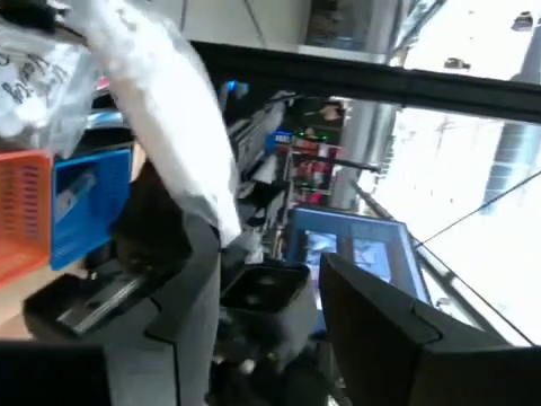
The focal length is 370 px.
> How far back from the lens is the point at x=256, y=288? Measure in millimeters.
214 mm
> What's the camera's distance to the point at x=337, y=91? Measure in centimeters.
43.7 cm
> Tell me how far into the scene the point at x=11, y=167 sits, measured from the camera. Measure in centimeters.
31.7 cm
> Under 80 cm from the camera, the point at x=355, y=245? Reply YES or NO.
NO
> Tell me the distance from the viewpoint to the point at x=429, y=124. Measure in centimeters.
405.3 cm
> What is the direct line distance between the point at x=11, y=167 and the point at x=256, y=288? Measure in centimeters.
26.6 cm
